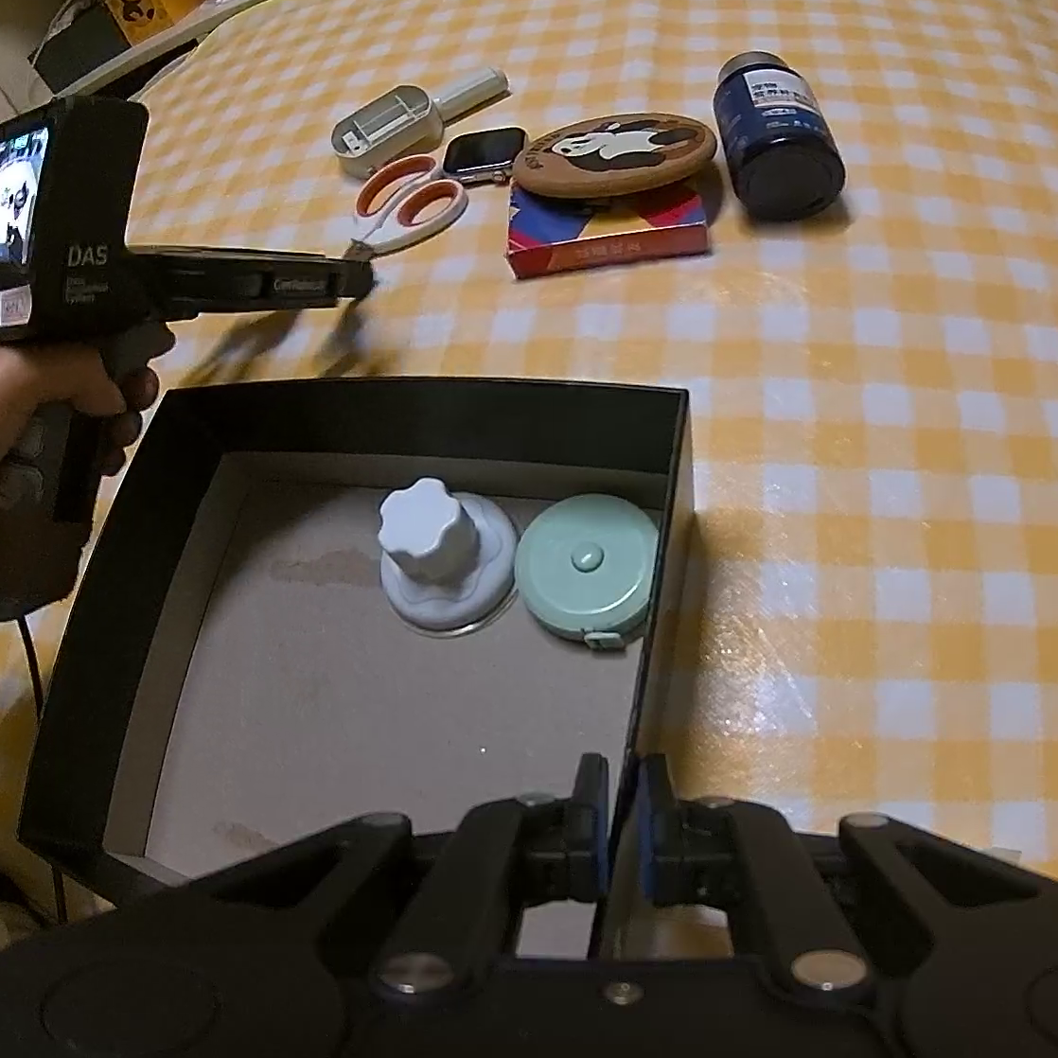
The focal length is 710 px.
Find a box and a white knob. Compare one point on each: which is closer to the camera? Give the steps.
Box: pixel (553, 235), depth ~ 28.2 cm
White knob: pixel (426, 534), depth ~ 21.6 cm
Compare the depths: 21.6 < 28.2
Closer: white knob
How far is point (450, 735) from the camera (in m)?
0.23
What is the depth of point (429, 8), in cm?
38.7
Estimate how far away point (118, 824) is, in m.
0.21
